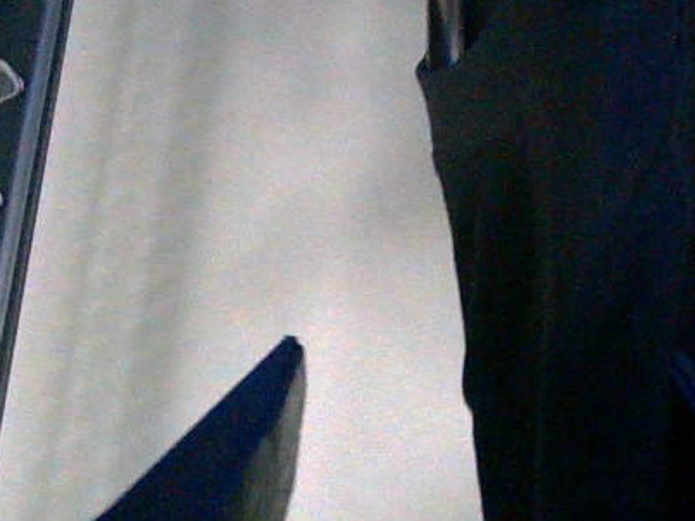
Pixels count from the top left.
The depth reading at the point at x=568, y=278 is 8.4 cm.
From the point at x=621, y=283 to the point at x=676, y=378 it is 1.3 cm.
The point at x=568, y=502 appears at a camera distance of 8.1 cm.
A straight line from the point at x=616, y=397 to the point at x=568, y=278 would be 1.5 cm long.
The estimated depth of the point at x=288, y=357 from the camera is 9.4 cm.
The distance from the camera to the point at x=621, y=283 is 8.1 cm.
